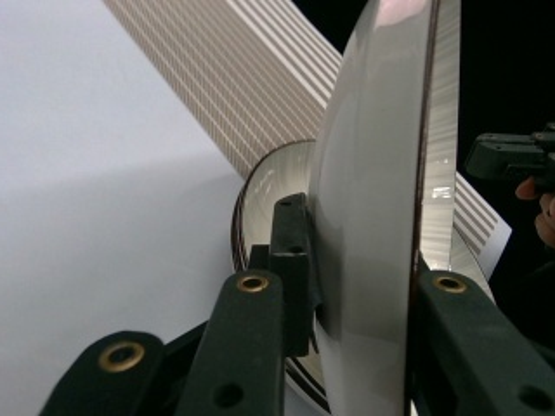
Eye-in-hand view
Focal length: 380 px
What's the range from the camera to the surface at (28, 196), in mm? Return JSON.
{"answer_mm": 173}

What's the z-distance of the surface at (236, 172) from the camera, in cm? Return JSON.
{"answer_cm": 25}

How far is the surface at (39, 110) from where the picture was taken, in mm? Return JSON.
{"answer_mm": 204}

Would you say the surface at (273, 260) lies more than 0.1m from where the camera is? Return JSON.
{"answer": false}

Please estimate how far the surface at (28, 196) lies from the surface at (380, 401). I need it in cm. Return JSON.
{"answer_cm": 17}

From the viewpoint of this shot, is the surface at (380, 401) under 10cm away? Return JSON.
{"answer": true}

